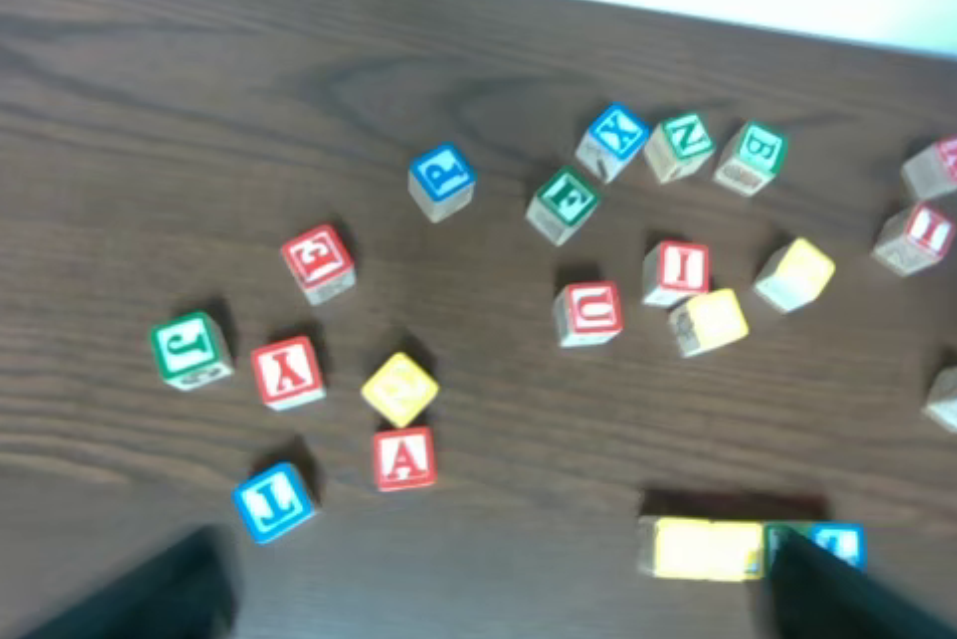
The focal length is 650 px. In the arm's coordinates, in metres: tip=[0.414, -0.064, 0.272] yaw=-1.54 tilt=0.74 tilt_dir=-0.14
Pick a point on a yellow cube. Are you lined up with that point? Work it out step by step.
Yellow cube: pixel (398, 391)
Spot straight below the gripper: (411, 522)
Offset right in the picture ≈ -0.010 m
Offset up in the picture ≈ 0.068 m
Picture right, in the arm's axes = (cos(yaw), sin(yaw)) = (cos(-1.54), sin(-1.54)) = (0.031, -1.000)
Picture up, in the arm's axes = (-sin(yaw), cos(yaw)) = (1.000, 0.031)
Move = offset right × picture right + offset up × picture up = -0.010 × (0.031, -1.000) + 0.068 × (1.000, 0.031) = (0.068, 0.012) m
Target = tip + move = (0.414, -0.064) + (0.068, 0.012) = (0.482, -0.052) m
Distance to move = √(0.068² + 0.012²) = 0.069 m
Lined up (within 0.02 m)? 0.069 ≥ 0.02, so no
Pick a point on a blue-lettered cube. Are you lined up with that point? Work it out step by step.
Blue-lettered cube: pixel (271, 498)
Spot straight below the gripper: (411, 522)
Offset right in the picture ≈ -0.072 m
Offset up in the picture ≈ 0.012 m
Picture right, in the arm's axes = (cos(yaw), sin(yaw)) = (cos(-1.54), sin(-1.54)) = (0.031, -1.000)
Picture up, in the arm's axes = (-sin(yaw), cos(yaw)) = (1.000, 0.031)
Move = offset right × picture right + offset up × picture up = -0.072 × (0.031, -1.000) + 0.012 × (1.000, 0.031) = (0.010, 0.072) m
Target = tip + move = (0.414, -0.064) + (0.010, 0.072) = (0.424, 0.008) m
Distance to move = √(0.010² + 0.072²) = 0.073 m
Lined up (within 0.02 m)? 0.073 ≥ 0.02, so no
